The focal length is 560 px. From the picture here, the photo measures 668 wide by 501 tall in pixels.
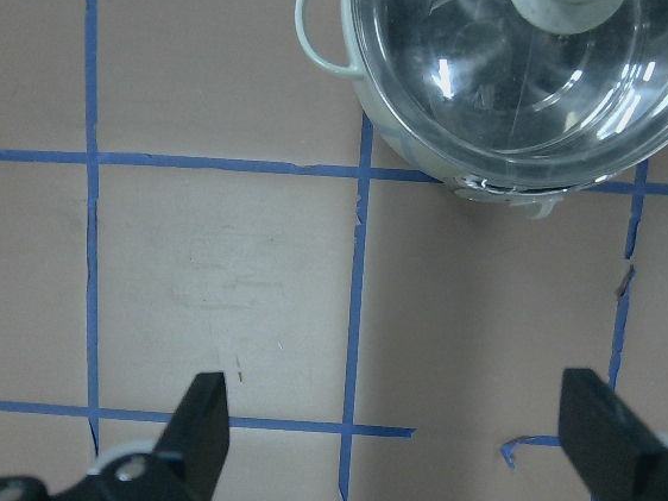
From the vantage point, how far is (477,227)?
478 millimetres

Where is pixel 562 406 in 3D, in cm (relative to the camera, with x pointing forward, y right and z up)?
(14.3, 6.0, -4.1)

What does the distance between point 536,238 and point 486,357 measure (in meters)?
0.114

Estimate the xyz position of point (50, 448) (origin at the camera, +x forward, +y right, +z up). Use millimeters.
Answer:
(523, -263, -183)

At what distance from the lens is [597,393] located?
0.414 ft

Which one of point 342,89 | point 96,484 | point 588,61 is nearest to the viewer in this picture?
point 96,484

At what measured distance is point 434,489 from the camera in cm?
51.1

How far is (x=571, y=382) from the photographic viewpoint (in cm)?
13.6

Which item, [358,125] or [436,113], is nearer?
[436,113]

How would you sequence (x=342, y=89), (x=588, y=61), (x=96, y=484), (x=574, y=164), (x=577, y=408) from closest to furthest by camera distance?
(x=96, y=484)
(x=577, y=408)
(x=574, y=164)
(x=588, y=61)
(x=342, y=89)

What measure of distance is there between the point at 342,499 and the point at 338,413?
0.084 meters

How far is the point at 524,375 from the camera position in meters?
0.493

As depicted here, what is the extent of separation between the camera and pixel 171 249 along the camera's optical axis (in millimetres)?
493

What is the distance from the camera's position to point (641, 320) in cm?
48.1

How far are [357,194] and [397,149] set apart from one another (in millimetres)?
71

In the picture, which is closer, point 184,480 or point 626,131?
point 184,480

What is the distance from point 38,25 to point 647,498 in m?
0.538

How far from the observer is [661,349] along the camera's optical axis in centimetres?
48.4

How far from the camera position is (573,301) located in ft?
1.581

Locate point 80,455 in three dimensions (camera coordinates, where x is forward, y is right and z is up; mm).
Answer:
(523, -236, -190)

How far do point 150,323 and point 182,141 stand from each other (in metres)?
0.164

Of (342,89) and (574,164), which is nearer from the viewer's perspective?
(574,164)

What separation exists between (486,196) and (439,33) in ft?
0.422
